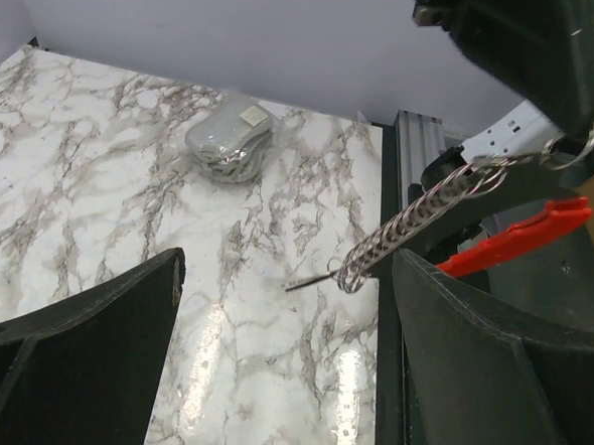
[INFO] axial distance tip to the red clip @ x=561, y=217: 5 cm
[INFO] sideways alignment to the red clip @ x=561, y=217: 14 cm right
